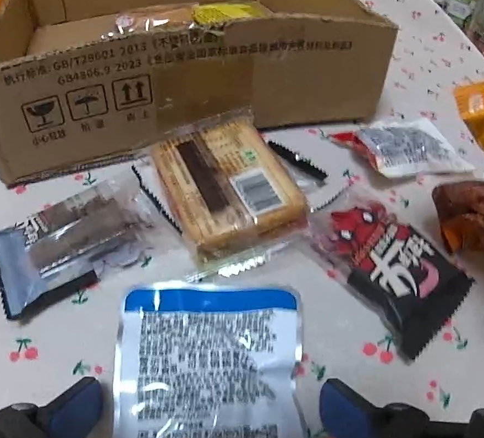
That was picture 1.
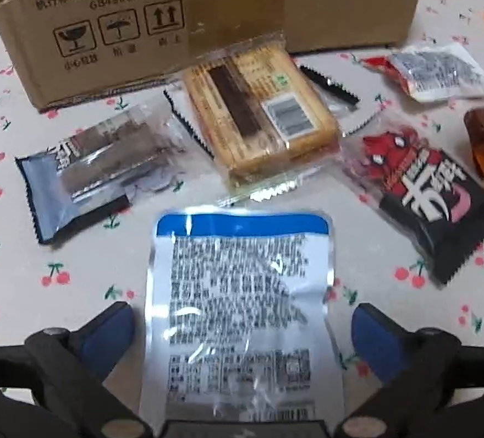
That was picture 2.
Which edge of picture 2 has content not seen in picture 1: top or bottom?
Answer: bottom
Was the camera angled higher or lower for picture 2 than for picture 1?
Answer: lower
